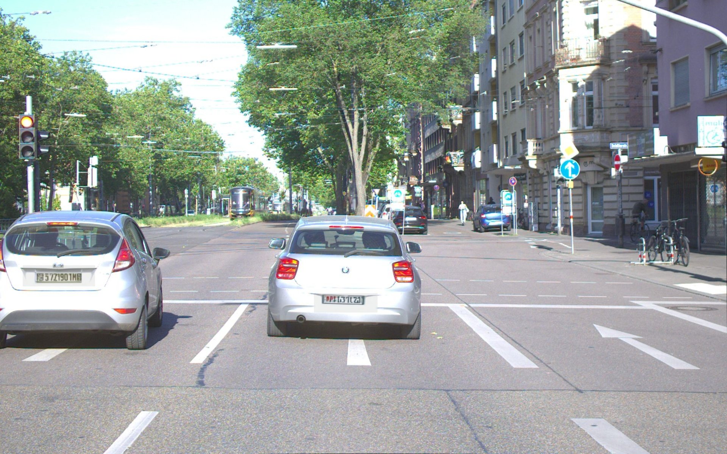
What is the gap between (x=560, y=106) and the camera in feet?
217

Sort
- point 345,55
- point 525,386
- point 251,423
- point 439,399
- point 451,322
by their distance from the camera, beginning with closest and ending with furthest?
point 251,423
point 439,399
point 525,386
point 451,322
point 345,55

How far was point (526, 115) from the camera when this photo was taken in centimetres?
7740

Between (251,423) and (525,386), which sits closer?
(251,423)

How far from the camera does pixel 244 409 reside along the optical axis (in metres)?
9.94

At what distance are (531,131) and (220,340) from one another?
206 ft

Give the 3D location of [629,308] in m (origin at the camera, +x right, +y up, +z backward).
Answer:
(4.17, -1.34, -20.17)

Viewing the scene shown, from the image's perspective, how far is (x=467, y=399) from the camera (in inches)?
420

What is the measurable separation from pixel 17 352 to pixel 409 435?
5.79 meters

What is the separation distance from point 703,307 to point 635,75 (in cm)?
3874

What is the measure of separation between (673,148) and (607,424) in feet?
111

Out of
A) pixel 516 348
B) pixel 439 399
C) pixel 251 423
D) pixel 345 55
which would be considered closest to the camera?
pixel 251 423

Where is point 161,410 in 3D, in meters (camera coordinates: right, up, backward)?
(-1.49, -1.40, -9.67)

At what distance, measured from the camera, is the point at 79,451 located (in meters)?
7.97

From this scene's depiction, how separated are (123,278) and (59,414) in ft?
12.6

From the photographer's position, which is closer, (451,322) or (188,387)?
(188,387)

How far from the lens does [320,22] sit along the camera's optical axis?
7077 cm

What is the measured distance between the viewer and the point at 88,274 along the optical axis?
42.9 ft

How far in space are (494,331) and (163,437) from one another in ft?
27.7

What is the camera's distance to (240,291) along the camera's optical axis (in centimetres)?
2263

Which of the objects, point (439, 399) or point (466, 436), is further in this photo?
point (439, 399)

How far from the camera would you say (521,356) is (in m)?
13.7

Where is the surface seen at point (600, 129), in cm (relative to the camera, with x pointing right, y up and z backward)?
(1073, 412, -5814)
